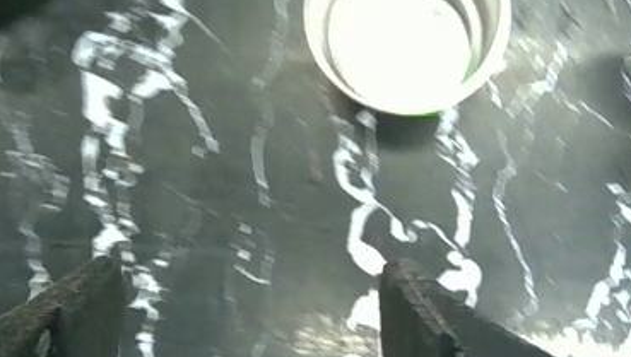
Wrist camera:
Tell me the distance from the viewpoint to the steel cup @ x=407, y=11. Answer in a sentence.
The estimated depth of the steel cup @ x=407, y=11 from the camera is 36.6 cm.
How far away does the spot at x=322, y=284 sit from the point where this was shot? Answer in a sentence.
The z-distance from the camera to the spot at x=322, y=284 is 37.9 cm.
distance from camera to the spot at x=570, y=356? Answer in a sentence.
The distance from the camera to the spot at x=570, y=356 is 36.6 cm.
How far into the scene is the spot at x=60, y=323, counting from the camera? Answer in a sentence.
The estimated depth of the spot at x=60, y=323 from the camera is 10.3 cm.
The spot at x=267, y=304 from the steel cup @ x=407, y=11, distance? Answer in a sentence.
The vector from the spot at x=267, y=304 to the steel cup @ x=407, y=11 has a length of 16.4 cm.
What's the distance between the spot at x=253, y=263 and the spot at x=570, y=356? Answer in a sentence.
The distance from the spot at x=253, y=263 to the spot at x=570, y=356 is 16.3 cm.
So how far away from us is the spot at x=259, y=321 in this picture? Answer in a sentence.
The estimated depth of the spot at x=259, y=321 from the camera is 38.2 cm.
